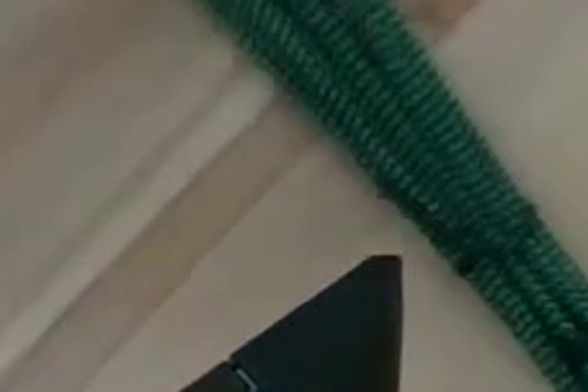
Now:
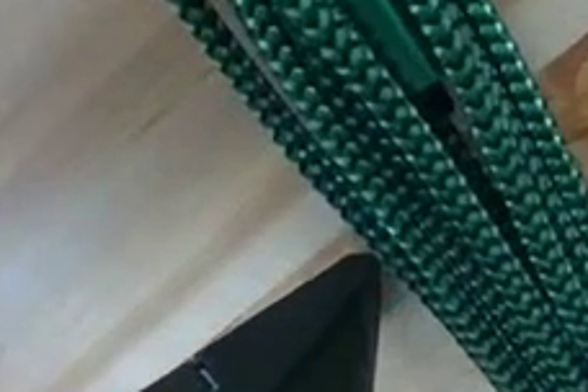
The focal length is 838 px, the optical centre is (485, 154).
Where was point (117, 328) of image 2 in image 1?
[126, 179]
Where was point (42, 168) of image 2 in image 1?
[81, 63]
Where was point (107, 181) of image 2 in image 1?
[124, 69]
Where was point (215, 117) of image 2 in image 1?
[196, 20]
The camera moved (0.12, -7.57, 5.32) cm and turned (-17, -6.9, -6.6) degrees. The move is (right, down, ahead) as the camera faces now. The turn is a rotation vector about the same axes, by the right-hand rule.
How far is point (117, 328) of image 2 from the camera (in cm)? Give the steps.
In image 1: (126, 179)
Lens distortion: small
Corrected for the turn = (126, 179) rotated by (17, 6.9, 6.6) degrees = (242, -107)
Disparity in y = -107 - 328 = -435 px
Pixels from centre = -107 - 154 = -261 px
Depth = (focal length · move down - pixels from centre · move ahead) / disparity = (838 · (-7.57) - (-261) · 5.32) / (-435) = (-6343.66 - (-1388.52)) / (-435) = -4955.14 / (-435) = 11.4 cm
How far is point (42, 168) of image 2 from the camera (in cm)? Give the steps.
In image 1: (81, 63)
Lens distortion: small
Corrected for the turn = (81, 63) rotated by (17, 6.9, 6.6) degrees = (199, -237)
Disparity in y = -237 - 168 = -405 px
Pixels from centre = -237 - 154 = -391 px
Depth = (focal length · move down - pixels from centre · move ahead) / disparity = (838 · (-7.57) - (-391) · 5.32) / (-405) = (-6343.66 - (-2080.12)) / (-405) = -4263.54 / (-405) = 10.5 cm
